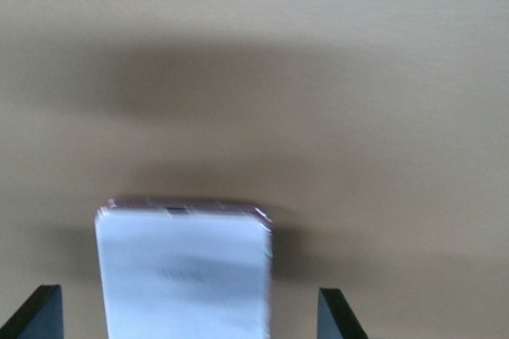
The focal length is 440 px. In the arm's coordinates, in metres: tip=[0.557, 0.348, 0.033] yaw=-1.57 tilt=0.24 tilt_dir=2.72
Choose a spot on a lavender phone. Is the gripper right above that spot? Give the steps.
Lavender phone: pixel (184, 291)
Where the gripper would land: (197, 269)
Error right in the picture ≈ -0.006 m
Error up in the picture ≈ -0.011 m
Picture right, in the arm's axes = (cos(yaw), sin(yaw)) = (cos(-1.57), sin(-1.57)) = (0.001, -1.000)
Picture up, in the arm's axes = (-sin(yaw), cos(yaw)) = (1.000, 0.001)
Move = error right · picture right + error up · picture up = -0.006 · (0.001, -1.000) + (-0.011) · (1.000, 0.001) = (-0.011, 0.006) m
New position = tip + move = (0.557, 0.348) + (-0.011, 0.006) = (0.546, 0.354) m
Length of the move = √((-0.011)² + 0.006²) = 0.013 m
Lined up (within 0.02 m)? 0.013 < 0.02, so yes
